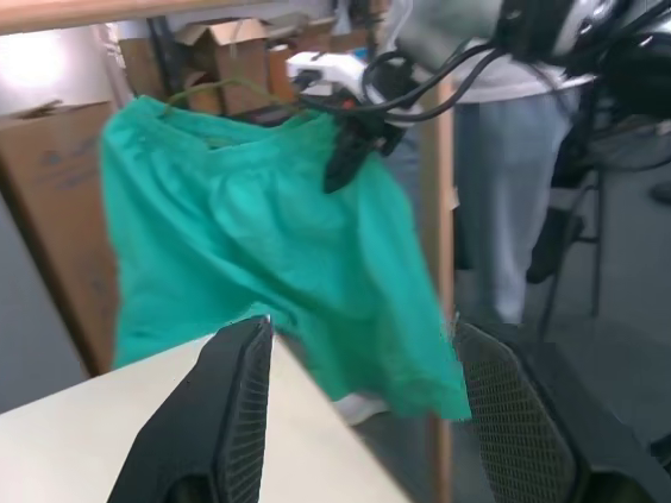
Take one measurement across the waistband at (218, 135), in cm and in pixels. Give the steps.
True size ≈ 24.4 cm
Edge pixels: (108, 125), (332, 147)
Size in pixels = √((332 - 108)² + (147 - 125)²) = 225 px
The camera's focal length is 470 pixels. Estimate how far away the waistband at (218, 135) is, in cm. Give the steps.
Depth = focal length · true size / size in pixels = 470 · 24.4 / 225 = 51.0 cm
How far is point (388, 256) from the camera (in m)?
0.49
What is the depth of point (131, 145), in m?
0.50
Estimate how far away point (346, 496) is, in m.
0.29
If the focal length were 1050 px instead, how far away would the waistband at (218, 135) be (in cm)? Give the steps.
Depth = focal length · true size / size in pixels = 1050 · 24.4 / 225 = 113.9 cm
